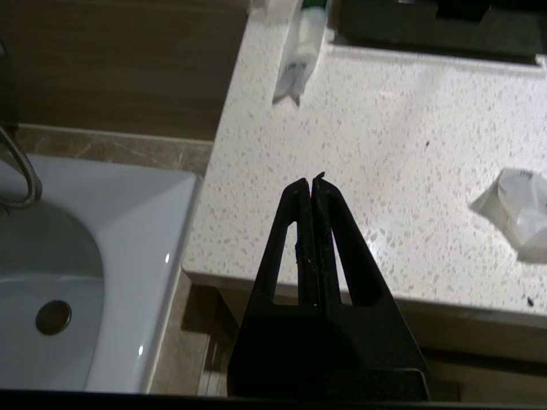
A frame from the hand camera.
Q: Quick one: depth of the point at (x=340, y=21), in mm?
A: 387 millimetres
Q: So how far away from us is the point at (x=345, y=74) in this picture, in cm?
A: 37.7 centimetres
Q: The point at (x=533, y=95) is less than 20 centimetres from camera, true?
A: no
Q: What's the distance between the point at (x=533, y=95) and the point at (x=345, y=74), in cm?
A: 18.7 centimetres
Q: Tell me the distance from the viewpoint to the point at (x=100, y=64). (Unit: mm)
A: 533 millimetres
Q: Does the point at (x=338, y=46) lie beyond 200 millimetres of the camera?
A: yes
